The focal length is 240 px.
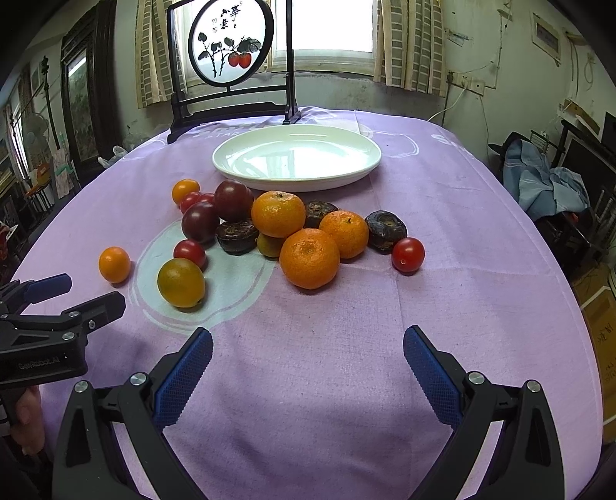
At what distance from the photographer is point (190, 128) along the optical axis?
0.587m

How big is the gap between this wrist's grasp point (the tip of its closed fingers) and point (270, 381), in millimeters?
47

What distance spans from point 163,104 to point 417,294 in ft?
5.281

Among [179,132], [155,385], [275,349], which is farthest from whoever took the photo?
[179,132]

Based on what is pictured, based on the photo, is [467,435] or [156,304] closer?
[467,435]

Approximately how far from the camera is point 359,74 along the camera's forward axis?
0.855m

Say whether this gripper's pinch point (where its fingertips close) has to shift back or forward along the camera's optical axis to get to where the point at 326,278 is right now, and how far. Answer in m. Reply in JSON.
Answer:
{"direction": "forward", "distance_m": 0.041}

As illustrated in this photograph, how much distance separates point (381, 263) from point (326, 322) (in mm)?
78

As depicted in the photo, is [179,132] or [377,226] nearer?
[377,226]

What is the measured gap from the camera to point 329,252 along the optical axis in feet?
0.552

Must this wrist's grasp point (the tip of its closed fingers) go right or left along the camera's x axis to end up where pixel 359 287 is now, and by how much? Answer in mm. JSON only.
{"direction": "right", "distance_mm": 39}

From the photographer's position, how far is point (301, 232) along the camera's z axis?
0.176 metres

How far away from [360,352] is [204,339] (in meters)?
0.099

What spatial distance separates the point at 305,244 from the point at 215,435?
0.469ft

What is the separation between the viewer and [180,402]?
0.226 feet

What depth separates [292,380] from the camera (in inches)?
5.31

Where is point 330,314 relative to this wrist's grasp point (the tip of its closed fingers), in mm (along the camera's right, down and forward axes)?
(14, 1, 40)

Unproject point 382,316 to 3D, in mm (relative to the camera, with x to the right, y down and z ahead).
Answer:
(54, 40, 166)

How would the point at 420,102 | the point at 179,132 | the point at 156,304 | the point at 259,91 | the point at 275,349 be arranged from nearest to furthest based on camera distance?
1. the point at 275,349
2. the point at 156,304
3. the point at 259,91
4. the point at 179,132
5. the point at 420,102

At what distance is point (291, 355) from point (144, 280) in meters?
0.160

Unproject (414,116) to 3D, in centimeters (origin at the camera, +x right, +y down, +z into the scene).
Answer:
(52.9, -73.4, 94.8)

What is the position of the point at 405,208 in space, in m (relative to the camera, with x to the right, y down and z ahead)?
(0.115, -0.063, 0.260)

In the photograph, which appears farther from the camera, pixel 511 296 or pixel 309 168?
pixel 309 168

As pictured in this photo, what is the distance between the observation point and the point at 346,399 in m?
0.125

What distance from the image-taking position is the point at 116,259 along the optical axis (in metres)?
0.174

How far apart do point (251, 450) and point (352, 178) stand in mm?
276

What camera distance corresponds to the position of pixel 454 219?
0.245 metres
